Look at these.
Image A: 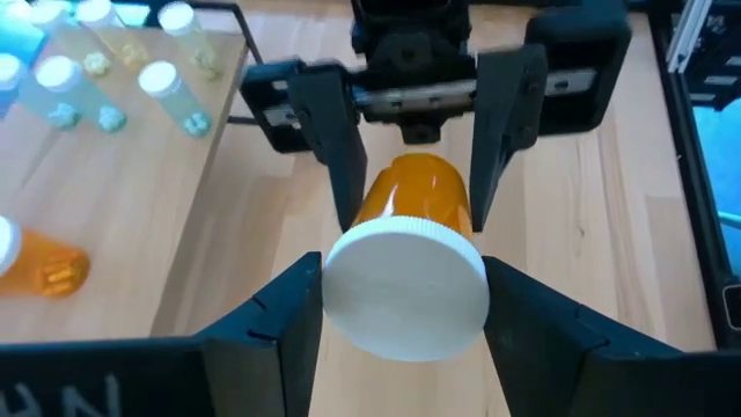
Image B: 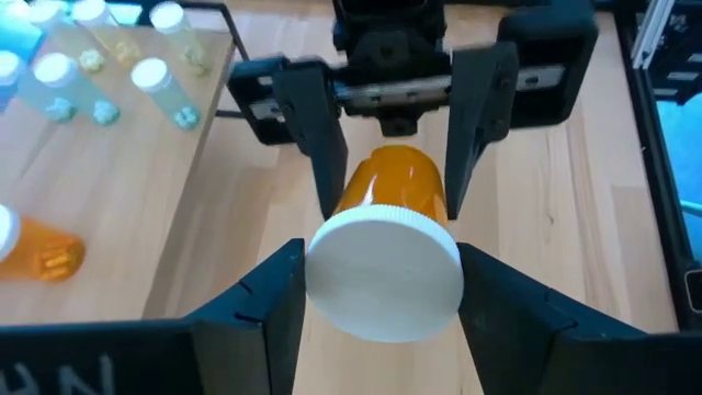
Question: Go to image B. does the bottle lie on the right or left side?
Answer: left

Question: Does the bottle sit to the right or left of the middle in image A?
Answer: left

